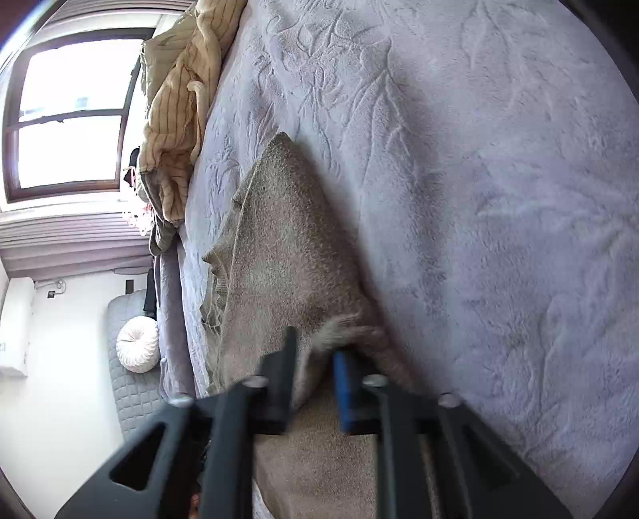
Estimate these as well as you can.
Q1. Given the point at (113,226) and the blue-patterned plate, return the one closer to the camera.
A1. Not found.

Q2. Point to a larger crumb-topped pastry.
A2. No larger crumb-topped pastry in this image.

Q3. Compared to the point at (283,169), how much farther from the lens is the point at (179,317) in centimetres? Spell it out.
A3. Forty-eight centimetres.

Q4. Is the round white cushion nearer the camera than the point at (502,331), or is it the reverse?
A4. The point at (502,331).

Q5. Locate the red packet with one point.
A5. Red packet not visible.

